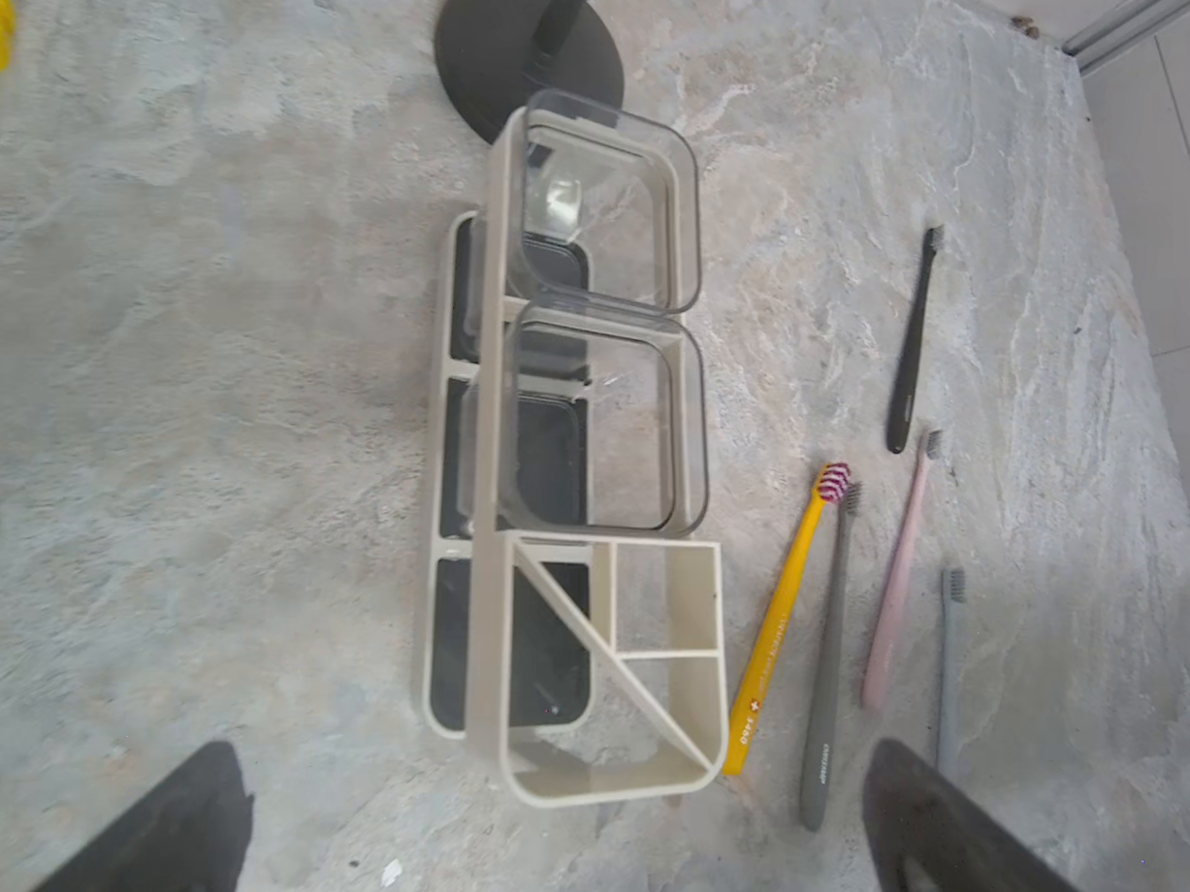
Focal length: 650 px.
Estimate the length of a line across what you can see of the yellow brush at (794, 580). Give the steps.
True size ≈ 17.2 cm
Opposite edges: (724, 771), (839, 462)
Size in pixels = √((839 - 724)² + (771 - 462)²) = 330 px
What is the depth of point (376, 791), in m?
0.262
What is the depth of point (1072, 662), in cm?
45.4
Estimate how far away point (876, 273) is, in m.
0.461
